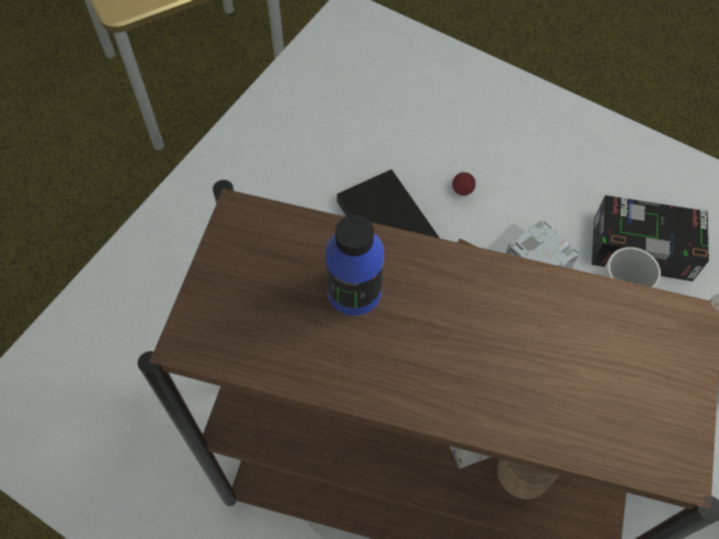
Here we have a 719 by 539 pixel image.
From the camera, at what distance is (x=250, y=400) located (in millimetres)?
910

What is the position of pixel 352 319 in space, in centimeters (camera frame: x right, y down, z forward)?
(-0.6, 4.3, 69.2)

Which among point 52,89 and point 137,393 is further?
point 52,89

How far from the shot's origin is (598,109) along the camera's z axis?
4.750 feet

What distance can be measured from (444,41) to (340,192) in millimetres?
412

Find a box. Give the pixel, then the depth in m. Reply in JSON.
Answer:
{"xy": [652, 234], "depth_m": 1.241}

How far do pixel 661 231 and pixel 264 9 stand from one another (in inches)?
63.02

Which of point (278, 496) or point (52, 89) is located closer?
point (278, 496)

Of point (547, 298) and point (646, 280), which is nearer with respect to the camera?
point (547, 298)

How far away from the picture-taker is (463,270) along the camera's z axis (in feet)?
2.348

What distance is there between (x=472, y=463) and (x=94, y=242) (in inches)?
57.09

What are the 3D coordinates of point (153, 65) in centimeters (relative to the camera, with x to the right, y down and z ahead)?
(-60.0, -59.5, 233.9)

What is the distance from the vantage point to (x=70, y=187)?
6.992ft

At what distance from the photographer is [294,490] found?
1102 millimetres

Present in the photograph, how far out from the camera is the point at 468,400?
658mm

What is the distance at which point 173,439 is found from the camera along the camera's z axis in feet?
3.776

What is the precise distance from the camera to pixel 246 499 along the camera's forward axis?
1.096 m

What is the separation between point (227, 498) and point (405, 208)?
53.4 centimetres
